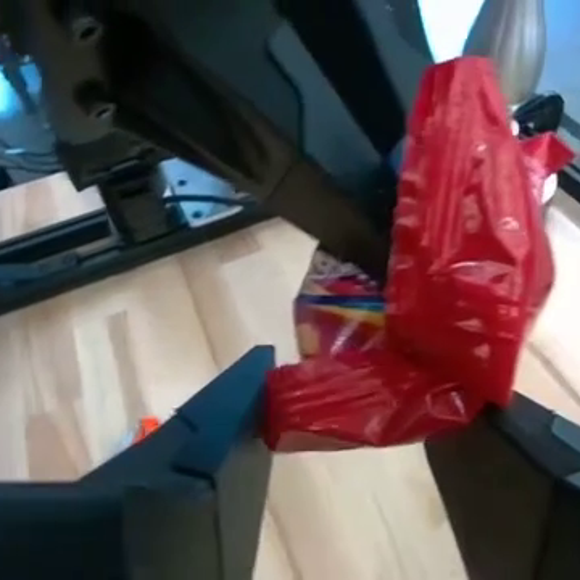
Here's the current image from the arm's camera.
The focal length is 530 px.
in-plane offset from the gripper's centerline to the crinkled red candy packet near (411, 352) - right by 0.5 centimetres, then up by 1.9 centimetres
